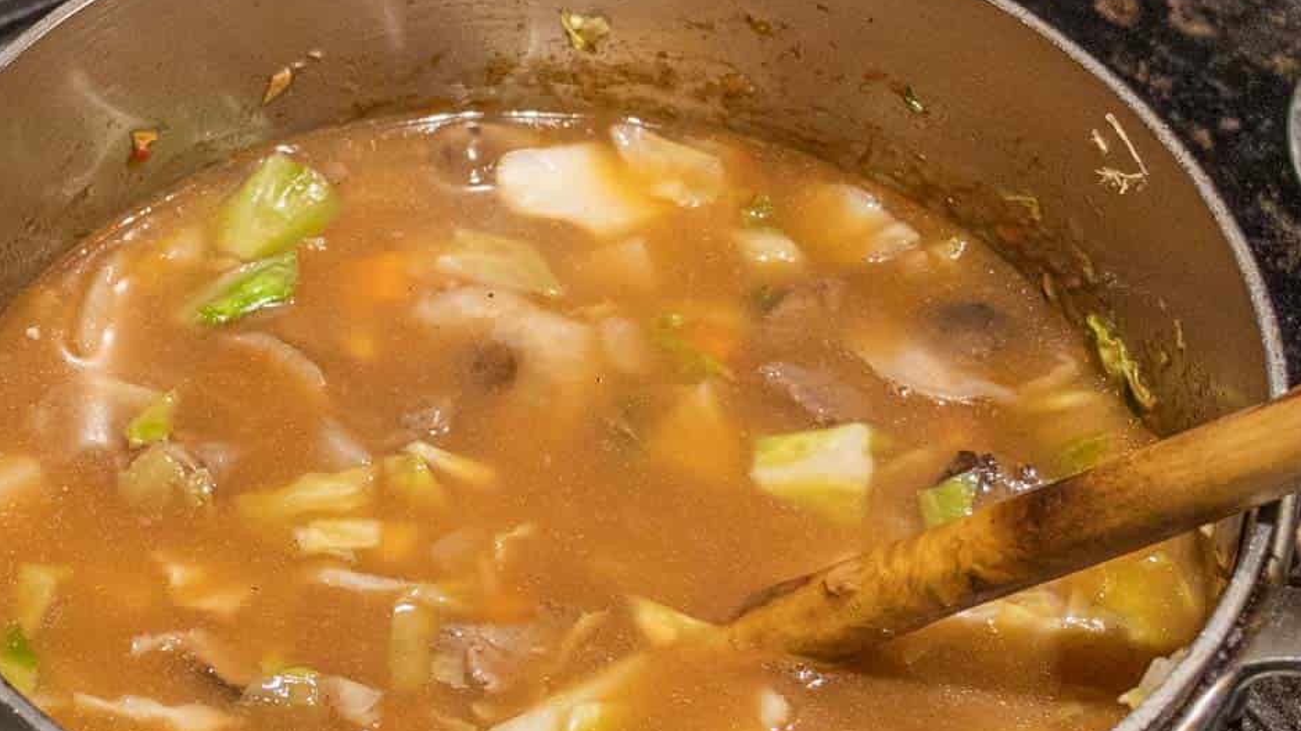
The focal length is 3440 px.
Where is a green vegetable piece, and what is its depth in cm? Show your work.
Location: (820, 469)
Opposite edges: (753, 461), (871, 476)
Apparent span = sqrt((871 - 753)^2 + (476 - 461)^2) = 119 px
Actual span: about 2.1 cm
Distance from the camera = focal length * actual span / apparent span = 3440 * 2.1 / 119 = 60.7 cm
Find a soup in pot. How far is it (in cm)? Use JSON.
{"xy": [530, 506], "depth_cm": 59.6}
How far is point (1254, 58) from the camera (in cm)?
70.1
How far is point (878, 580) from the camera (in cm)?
52.0
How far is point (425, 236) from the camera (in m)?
0.65
